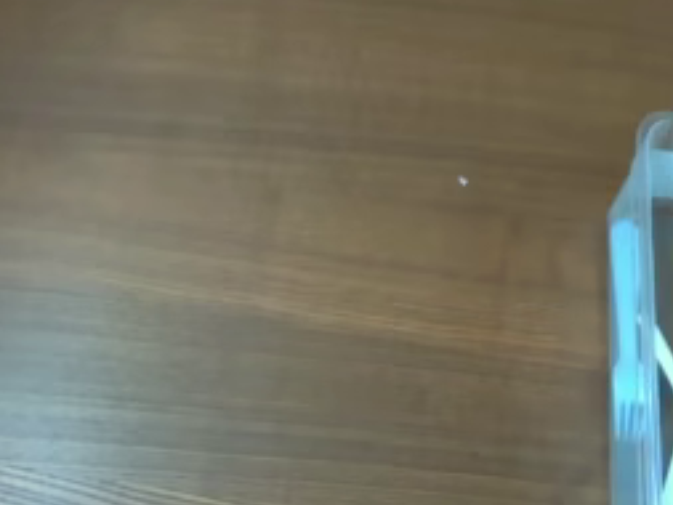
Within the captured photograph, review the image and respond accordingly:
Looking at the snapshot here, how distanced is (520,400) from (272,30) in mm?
340

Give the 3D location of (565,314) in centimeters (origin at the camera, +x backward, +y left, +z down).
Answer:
(-57.8, -15.6, 4.3)

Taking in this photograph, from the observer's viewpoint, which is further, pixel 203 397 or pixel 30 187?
pixel 30 187

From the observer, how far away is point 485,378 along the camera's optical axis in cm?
55.8

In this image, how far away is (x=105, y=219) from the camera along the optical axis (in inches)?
23.82

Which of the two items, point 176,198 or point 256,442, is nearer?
point 256,442

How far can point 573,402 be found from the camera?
0.551 m

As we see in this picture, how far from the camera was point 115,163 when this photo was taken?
0.625 meters

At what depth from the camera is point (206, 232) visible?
1.972ft

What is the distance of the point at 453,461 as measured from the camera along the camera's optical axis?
21.00 inches

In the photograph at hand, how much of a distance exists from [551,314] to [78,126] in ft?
1.188

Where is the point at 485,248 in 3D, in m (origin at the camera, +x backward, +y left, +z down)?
(-0.599, -0.105, -0.003)

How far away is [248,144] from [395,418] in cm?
22.6

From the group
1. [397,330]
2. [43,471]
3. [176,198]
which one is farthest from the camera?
[176,198]

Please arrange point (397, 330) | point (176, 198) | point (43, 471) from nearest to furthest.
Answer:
1. point (43, 471)
2. point (397, 330)
3. point (176, 198)

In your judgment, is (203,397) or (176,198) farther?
(176,198)

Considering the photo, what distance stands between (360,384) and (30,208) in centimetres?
25.8

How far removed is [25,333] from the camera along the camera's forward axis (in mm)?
568

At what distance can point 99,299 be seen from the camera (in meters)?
0.579

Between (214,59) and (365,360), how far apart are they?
264 millimetres

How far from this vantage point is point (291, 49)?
67.1cm

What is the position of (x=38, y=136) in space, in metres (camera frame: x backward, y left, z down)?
(-0.634, 0.211, -0.082)

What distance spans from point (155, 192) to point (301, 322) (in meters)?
0.142
